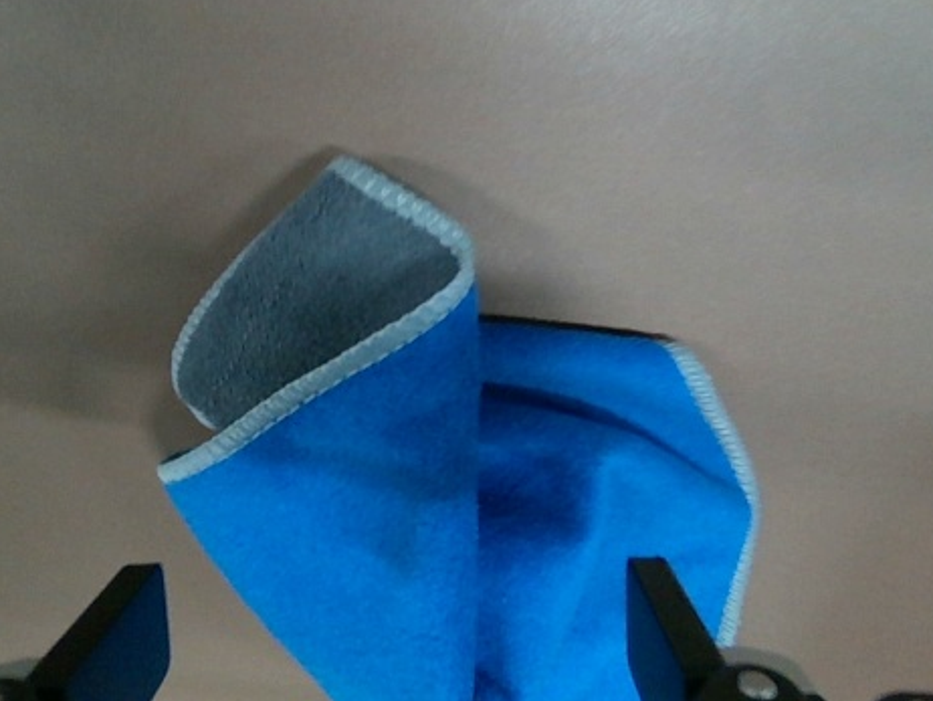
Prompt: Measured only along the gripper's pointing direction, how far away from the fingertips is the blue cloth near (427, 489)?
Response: approx. 0.013 m

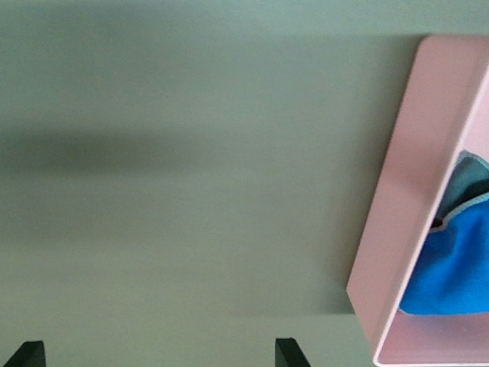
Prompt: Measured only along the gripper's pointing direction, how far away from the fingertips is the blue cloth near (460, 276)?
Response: approx. 0.219 m

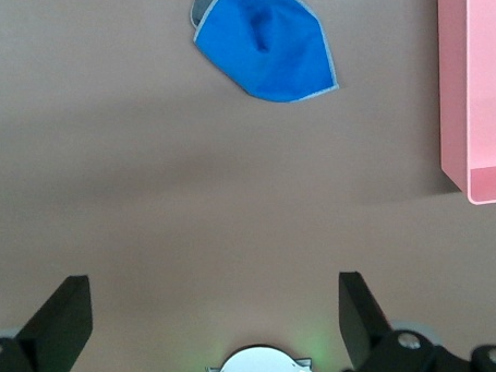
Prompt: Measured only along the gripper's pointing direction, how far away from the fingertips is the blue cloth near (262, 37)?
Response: approx. 0.421 m

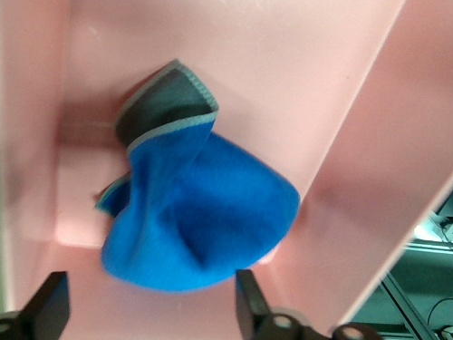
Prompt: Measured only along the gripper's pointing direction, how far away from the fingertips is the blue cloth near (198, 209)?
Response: approx. 0.085 m

